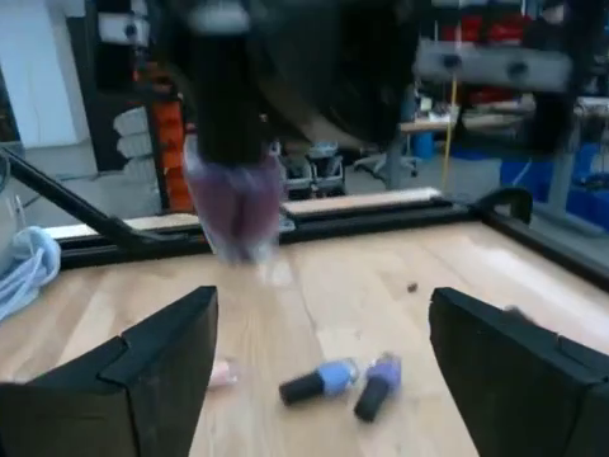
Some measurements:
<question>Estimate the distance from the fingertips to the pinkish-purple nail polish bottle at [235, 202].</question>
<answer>Something like 3.5 cm.</answer>
